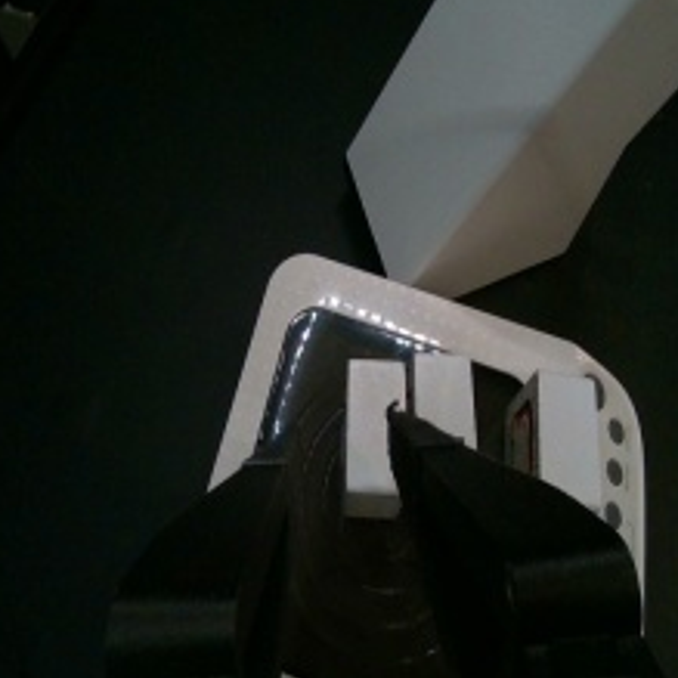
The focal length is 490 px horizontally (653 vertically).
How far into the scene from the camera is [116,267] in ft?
0.776

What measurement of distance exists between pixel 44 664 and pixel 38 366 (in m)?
0.095

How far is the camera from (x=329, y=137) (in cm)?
26.6

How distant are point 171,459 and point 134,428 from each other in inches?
0.80

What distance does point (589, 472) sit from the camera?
6.88 inches

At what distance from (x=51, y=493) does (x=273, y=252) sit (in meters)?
0.128

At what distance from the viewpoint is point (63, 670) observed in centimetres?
18.4

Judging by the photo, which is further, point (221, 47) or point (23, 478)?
point (221, 47)

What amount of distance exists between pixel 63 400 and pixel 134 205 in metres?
0.081

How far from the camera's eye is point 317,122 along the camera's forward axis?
0.269 meters

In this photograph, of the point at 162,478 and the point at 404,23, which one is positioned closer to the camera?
the point at 162,478

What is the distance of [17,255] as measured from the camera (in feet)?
0.772

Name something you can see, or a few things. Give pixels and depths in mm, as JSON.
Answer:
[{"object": "white stove", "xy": [267, 335], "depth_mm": 210}]

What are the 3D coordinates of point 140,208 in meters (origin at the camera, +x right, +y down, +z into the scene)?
(-0.100, -0.049, 0.247)

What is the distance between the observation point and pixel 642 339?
245 mm

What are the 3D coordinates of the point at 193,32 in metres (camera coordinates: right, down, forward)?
(-0.084, -0.133, 0.284)

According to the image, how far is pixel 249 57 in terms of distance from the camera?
0.921 feet

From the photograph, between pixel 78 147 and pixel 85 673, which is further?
pixel 78 147
